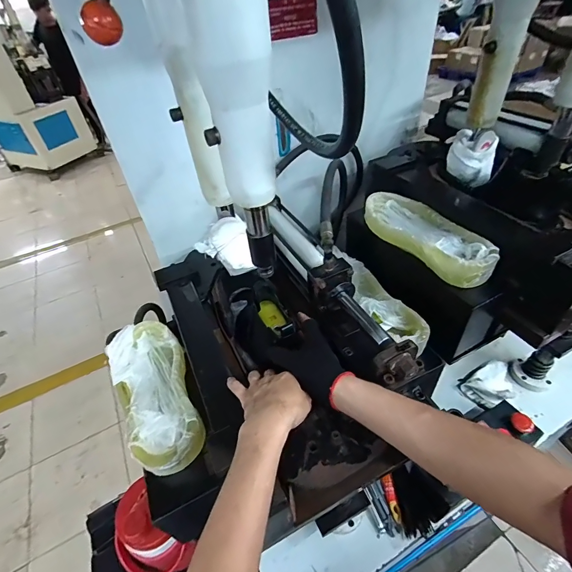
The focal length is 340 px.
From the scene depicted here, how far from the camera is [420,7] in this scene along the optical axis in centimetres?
79.7

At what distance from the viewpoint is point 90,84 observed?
582 mm

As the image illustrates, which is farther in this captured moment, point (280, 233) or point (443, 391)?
point (443, 391)

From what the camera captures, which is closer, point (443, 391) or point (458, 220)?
point (458, 220)

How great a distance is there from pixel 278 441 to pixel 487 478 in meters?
0.204

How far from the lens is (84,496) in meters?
1.430

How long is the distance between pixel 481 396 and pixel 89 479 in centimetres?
160.1

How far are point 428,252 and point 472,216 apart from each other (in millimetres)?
120

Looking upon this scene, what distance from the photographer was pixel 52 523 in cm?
135.6

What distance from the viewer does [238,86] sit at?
0.301m

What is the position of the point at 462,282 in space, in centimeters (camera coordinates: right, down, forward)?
(30.0, -0.5, 57.3)

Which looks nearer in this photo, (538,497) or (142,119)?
(538,497)

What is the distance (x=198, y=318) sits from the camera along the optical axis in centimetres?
62.3

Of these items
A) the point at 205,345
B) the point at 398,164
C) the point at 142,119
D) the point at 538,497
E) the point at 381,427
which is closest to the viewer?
the point at 538,497

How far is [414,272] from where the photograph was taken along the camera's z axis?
2.289ft

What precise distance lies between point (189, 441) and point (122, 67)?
627mm

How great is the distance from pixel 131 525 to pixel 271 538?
31.6 cm

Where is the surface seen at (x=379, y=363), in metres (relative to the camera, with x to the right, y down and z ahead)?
(0.126, 0.104, 0.454)

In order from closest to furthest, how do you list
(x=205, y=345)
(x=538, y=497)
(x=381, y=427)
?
(x=538, y=497), (x=381, y=427), (x=205, y=345)

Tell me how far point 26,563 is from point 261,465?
1.578m

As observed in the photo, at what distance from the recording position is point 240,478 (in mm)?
334

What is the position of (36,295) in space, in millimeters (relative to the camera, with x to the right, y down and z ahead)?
(-1750, 67, 2370)

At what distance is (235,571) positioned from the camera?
290mm
